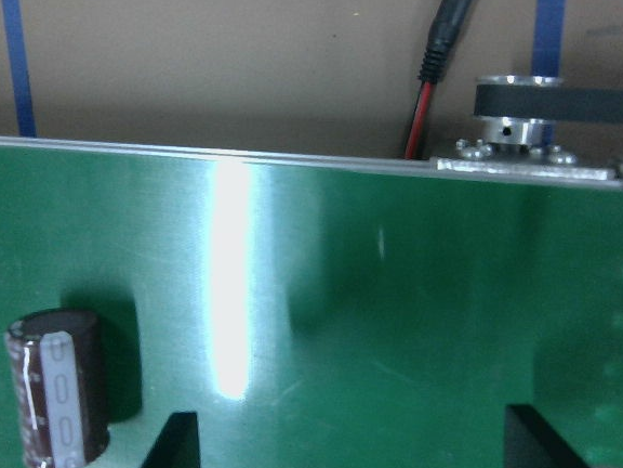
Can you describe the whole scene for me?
A glossy green surface with a bright streak of reflected light fills most of my view, and a dark cylinder with a pale stripe stands on it at the left. Past its metal edge there is a silver pulley with a black belt, a black and red cable, and a greyish-brown surface with blue lines. Two dark tips, likely my gripper's fingers, show at the bottom.

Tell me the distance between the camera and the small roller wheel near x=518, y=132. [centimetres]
16.0 centimeters.

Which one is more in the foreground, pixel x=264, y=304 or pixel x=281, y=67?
Pixel x=264, y=304.

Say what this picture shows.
A dark cylindrical part with a pale stripe, which looks like a capacitor, stands on a shiny green surface, with a metal pulley and a cable beyond the surface's edge.

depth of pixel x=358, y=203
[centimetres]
15.6 centimeters.

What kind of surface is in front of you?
It is a smooth, shiny green surface that looks like a conveyor belt.

